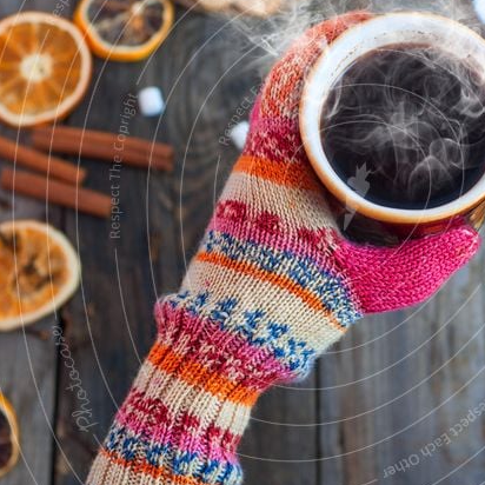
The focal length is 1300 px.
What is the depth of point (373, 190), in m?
0.525
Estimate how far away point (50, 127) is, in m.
0.694
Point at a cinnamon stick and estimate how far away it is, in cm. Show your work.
Pixel: (104, 146)
Edge pixels: (31, 135), (172, 158)
Apparent span = sqrt((172 - 31)^2 + (158 - 135)^2) = 143 px
True span ≈ 7.6 cm
Depth = focal length * true span / apparent span = 1300 * 7.6 / 143 = 69.1 cm
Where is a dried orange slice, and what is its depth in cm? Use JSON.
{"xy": [32, 68], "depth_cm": 69.3}
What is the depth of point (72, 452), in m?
0.681
